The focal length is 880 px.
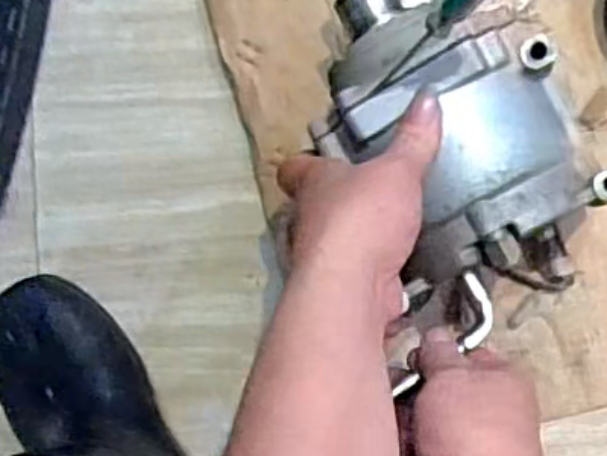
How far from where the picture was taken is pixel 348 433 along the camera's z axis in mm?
332

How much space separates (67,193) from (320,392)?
14.02 inches

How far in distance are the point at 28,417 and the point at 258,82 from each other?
0.899 feet

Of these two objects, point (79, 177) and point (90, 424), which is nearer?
point (90, 424)

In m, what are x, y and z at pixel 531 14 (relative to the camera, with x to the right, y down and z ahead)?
(0.148, -0.136, 0.591)

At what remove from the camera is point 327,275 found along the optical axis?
14.61 inches

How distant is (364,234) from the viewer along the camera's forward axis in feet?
1.272

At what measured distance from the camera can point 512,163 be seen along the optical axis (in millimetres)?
461

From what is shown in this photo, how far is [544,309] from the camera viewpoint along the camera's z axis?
0.572 m

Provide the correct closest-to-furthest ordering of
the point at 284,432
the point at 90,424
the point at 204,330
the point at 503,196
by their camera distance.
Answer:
the point at 284,432 < the point at 503,196 < the point at 90,424 < the point at 204,330

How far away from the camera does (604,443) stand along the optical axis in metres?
0.559

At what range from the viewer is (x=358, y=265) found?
14.90 inches

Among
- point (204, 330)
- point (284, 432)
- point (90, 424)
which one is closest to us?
point (284, 432)

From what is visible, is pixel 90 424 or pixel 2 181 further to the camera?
pixel 2 181

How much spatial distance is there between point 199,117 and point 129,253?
0.350 ft

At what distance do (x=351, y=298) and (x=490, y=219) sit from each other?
122 mm

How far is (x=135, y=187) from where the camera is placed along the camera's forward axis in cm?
63.1

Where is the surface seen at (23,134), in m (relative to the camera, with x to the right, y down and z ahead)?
(-0.198, -0.065, 0.629)

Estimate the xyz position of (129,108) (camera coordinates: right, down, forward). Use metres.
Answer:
(-0.123, -0.083, 0.633)

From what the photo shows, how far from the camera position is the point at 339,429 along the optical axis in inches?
13.06

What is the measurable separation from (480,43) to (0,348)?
1.216ft

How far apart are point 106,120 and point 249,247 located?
0.138 metres
